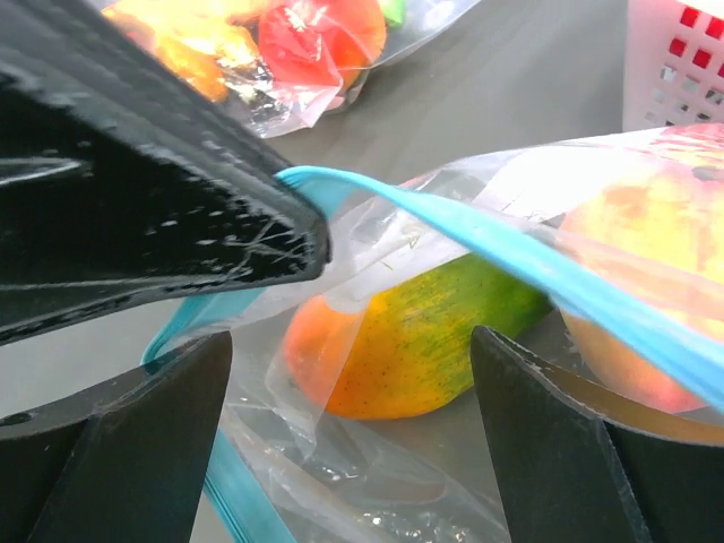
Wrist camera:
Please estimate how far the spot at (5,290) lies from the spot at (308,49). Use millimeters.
I get 215 mm.

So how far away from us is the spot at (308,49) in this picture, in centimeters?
23.8 cm, roughly.

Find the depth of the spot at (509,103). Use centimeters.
Its depth is about 27.7 cm.

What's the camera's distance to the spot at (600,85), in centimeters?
Depth: 27.3 cm.

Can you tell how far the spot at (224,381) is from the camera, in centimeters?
It's roughly 13.9 cm from the lens.

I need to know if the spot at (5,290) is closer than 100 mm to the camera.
yes

